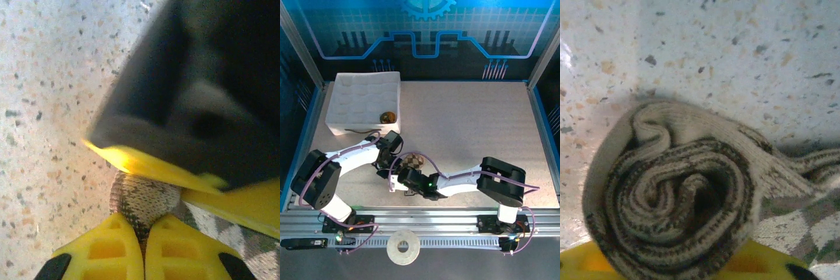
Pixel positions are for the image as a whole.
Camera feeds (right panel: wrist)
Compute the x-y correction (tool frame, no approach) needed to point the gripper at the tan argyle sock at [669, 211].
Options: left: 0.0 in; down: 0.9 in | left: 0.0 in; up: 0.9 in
left: 0.0 in; up: 0.9 in
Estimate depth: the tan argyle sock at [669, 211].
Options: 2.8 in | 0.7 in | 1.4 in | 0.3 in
2.8 in
